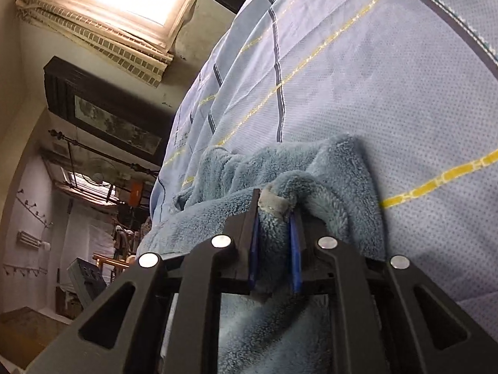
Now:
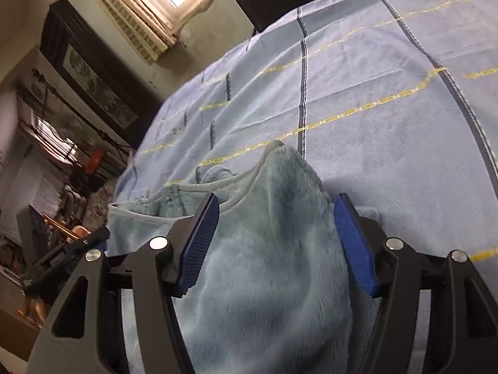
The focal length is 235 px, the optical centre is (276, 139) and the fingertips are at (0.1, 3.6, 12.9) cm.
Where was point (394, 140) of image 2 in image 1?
[361, 58]
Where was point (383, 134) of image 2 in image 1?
[350, 57]
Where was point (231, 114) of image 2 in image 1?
[222, 99]
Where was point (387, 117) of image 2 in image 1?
[350, 40]
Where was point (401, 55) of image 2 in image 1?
out of view
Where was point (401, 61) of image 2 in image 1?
out of view
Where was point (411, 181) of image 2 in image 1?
[386, 92]
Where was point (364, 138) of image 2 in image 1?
[332, 69]
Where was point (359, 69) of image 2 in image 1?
[320, 10]
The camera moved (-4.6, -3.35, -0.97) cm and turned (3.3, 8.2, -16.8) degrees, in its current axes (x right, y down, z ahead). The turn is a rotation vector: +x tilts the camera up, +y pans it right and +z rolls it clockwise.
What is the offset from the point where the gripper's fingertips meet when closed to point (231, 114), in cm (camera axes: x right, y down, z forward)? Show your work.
Same point in image 1: (222, 99)
Lens distortion: small
Corrected for the turn = (222, 99) rotated by (-3.3, -8.2, 16.8) degrees = (199, 92)
Parallax in x = 199 - 231 = -32 px
Pixels from centre = 199 - 276 = -77 px
Depth = (focal length · move right - pixels from centre · move ahead) / parallax = (235 · (-4.6) - (-77) · (-0.97)) / (-32) = (-1081 - 74.69) / (-32) = -1155.69 / (-32) = 36.1 cm
Right of the camera ≈ -7.0 cm
Down from the camera ≈ -3.9 cm
From the fingertips = (right, down, depth) - fingertips = (-7.0, -3.9, 36.1) - (0.1, 3.6, 12.9) = (-7.1, -7.5, 23.2) cm
Between the fingers? no
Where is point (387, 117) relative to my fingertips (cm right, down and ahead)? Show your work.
Same point in image 1: (350, 40)
Lens distortion: significant, but it mostly cancels in the depth
Corrected for the turn = (350, 40) rotated by (-3.3, -8.2, 16.8) degrees = (335, 78)
Parallax in x = 335 - 387 = -52 px
Pixels from centre = 335 - 276 = 59 px
Depth = (focal length · move right - pixels from centre · move ahead) / parallax = (235 · (-4.6) - 59 · (-0.97)) / (-52) = (-1081 - (-57.23)) / (-52) = -1023.77 / (-52) = 19.7 cm
Right of the camera ≈ 10.2 cm
Down from the camera ≈ -2.0 cm
From the fingertips = (right, down, depth) - fingertips = (10.2, -2.0, 19.7) - (0.1, 3.6, 12.9) = (10.1, -5.6, 6.8) cm
Between the fingers? no
